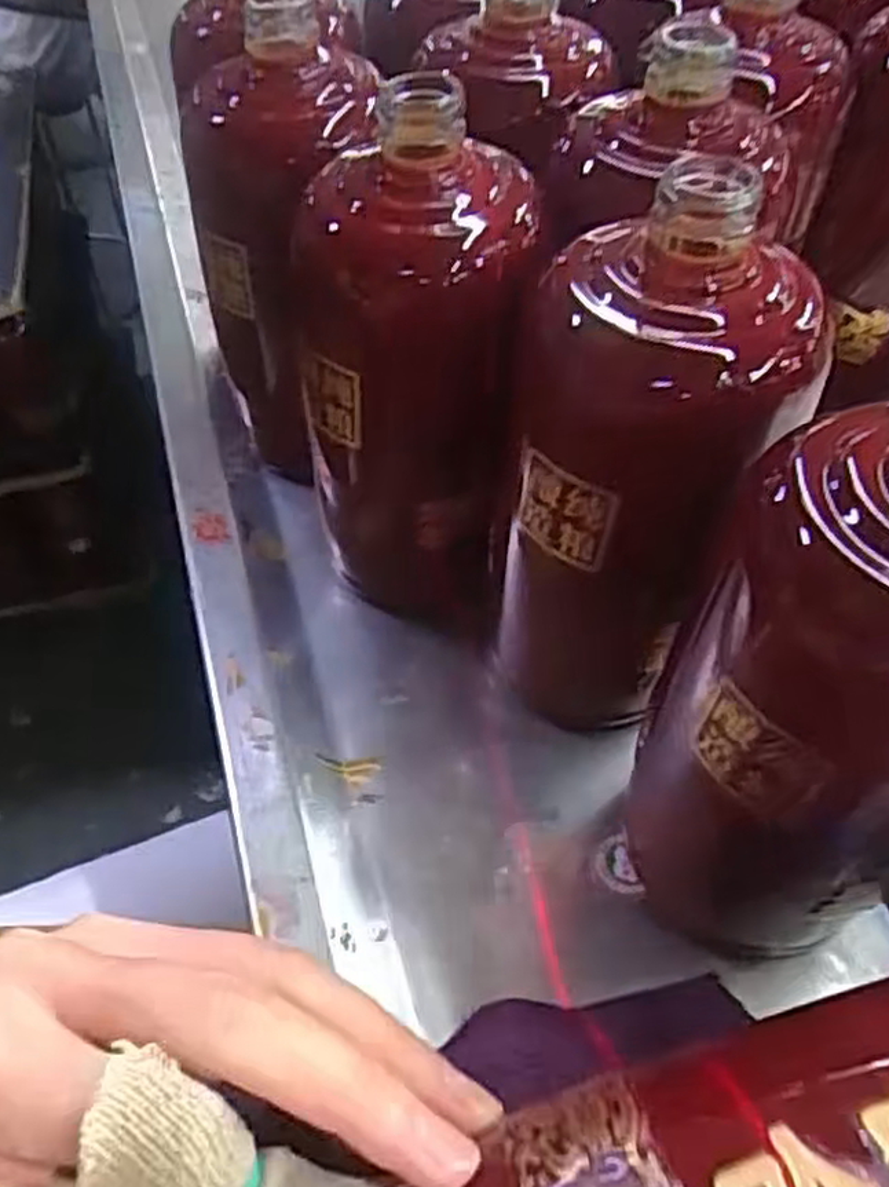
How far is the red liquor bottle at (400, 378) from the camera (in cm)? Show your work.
Edges: (443, 72), (360, 599)
True size ~ 19.2 cm
Apparent size = sqrt((443 - 360)**2 + (599 - 72)**2) = 533 px
Focal length ~ 950 px
Depth = focal length * true size / apparent size = 950 * 19.2 / 533 = 34.2 cm
